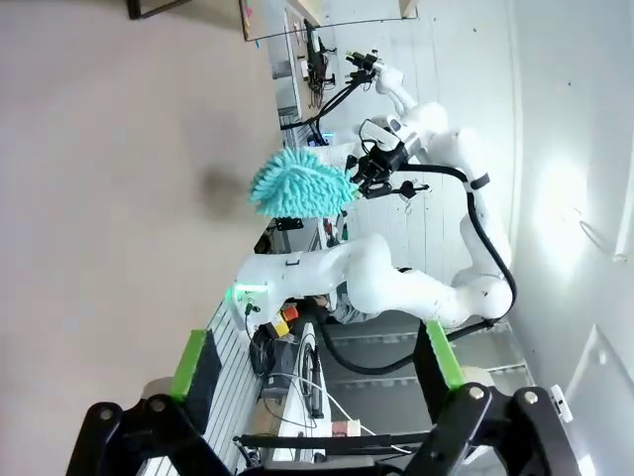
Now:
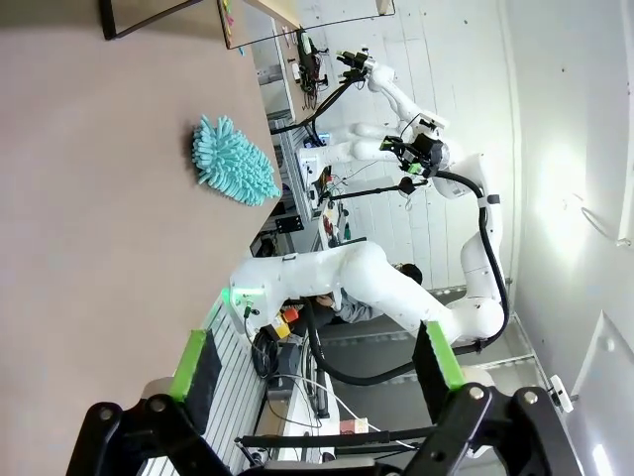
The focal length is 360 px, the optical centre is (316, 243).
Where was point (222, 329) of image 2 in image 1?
[222, 326]
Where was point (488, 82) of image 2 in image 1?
[493, 91]
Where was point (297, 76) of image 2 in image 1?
[305, 74]
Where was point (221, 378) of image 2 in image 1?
[219, 377]
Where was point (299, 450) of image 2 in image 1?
[293, 451]
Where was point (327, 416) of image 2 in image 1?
[321, 416]
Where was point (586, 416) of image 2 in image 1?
[574, 428]
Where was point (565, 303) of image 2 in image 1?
[558, 315]
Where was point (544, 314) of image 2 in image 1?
[536, 325]
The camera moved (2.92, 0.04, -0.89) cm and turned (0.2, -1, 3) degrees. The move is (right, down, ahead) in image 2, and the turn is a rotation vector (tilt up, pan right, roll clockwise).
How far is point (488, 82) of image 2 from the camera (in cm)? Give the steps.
Match in image 1: (493, 91)
Lens distortion: too large to triangulate
Estimated depth ≈ 318.9 cm
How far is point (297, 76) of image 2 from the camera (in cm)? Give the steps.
Match in image 1: (305, 74)
Lens distortion: too large to triangulate
Estimated depth ≈ 183.0 cm
